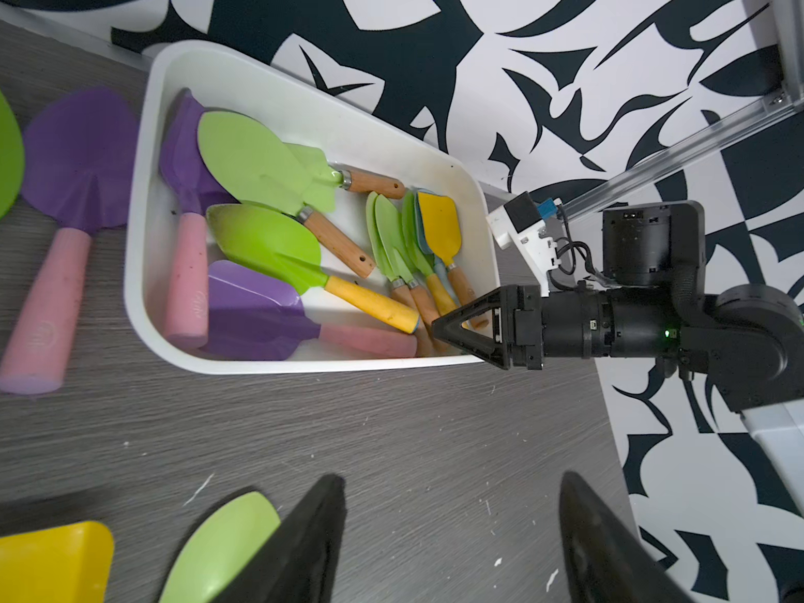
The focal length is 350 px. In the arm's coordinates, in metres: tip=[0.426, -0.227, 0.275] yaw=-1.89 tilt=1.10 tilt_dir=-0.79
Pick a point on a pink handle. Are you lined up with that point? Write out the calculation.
Pink handle: at (39, 347)
Where the gripper would land if it went straight down: (227, 484)
Offset right in the picture ≈ -0.121 m
Offset up in the picture ≈ 0.069 m
Picture right, in the arm's axes = (cos(yaw), sin(yaw)) = (cos(-1.89), sin(-1.89)) = (-0.314, -0.949)
Picture up, in the arm's axes = (-sin(yaw), cos(yaw)) = (0.949, -0.314)
Move = offset right · picture right + offset up · picture up = -0.121 · (-0.314, -0.949) + 0.069 · (0.949, -0.314) = (0.103, 0.093) m
New position = tip + move = (0.426, -0.227) + (0.103, 0.093) = (0.529, -0.134) m
Length of the move = √(0.103² + 0.093²) = 0.139 m
Lined up (within 0.02 m)? 0.139 ≥ 0.02, so no
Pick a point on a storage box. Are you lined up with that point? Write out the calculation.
Storage box: at (228, 80)
Where the gripper would land if it went straight down: (227, 484)
Offset right in the picture ≈ -0.081 m
Offset up in the picture ≈ 0.291 m
Picture right, in the arm's axes = (cos(yaw), sin(yaw)) = (cos(-1.89), sin(-1.89)) = (-0.314, -0.949)
Picture up, in the arm's axes = (-sin(yaw), cos(yaw)) = (0.949, -0.314)
Move = offset right · picture right + offset up · picture up = -0.081 · (-0.314, -0.949) + 0.291 · (0.949, -0.314) = (0.302, -0.015) m
New position = tip + move = (0.426, -0.227) + (0.302, -0.015) = (0.728, -0.242) m
Length of the move = √(0.302² + (-0.015)²) = 0.302 m
Lined up (within 0.02 m)? 0.302 ≥ 0.02, so no
